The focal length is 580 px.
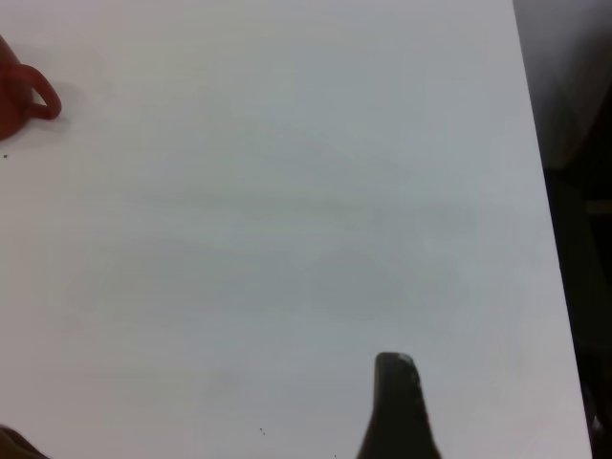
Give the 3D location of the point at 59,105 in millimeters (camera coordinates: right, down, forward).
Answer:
(-233, -125, 567)

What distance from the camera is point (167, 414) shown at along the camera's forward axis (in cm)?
45.6

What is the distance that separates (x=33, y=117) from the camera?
0.585 metres

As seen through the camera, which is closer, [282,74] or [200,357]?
[200,357]

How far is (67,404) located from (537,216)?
1.456ft

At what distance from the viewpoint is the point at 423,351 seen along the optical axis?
487 millimetres

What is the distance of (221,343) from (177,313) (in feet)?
0.155

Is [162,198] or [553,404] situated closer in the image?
[553,404]

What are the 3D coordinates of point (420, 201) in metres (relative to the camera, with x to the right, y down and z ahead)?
(0.115, -0.032, 0.559)

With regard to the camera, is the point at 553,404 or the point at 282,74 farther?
the point at 282,74

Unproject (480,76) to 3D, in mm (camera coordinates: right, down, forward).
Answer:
(196, -172, 638)

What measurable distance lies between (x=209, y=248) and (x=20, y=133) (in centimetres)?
23.1

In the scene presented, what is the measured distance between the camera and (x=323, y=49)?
65.1cm

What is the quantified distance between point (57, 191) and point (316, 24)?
33.8 centimetres

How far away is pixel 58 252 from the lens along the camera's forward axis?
52.0 centimetres

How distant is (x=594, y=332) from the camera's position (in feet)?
2.537

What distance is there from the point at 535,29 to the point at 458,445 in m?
0.728

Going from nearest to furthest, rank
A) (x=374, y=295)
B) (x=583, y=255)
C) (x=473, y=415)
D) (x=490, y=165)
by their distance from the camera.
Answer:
1. (x=473, y=415)
2. (x=374, y=295)
3. (x=490, y=165)
4. (x=583, y=255)

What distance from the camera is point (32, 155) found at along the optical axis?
1.866 feet

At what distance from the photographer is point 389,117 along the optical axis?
607 millimetres

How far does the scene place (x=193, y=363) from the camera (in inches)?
18.73

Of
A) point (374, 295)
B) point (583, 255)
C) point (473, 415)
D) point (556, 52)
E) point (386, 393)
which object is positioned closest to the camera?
point (386, 393)

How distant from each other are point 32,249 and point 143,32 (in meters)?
0.280
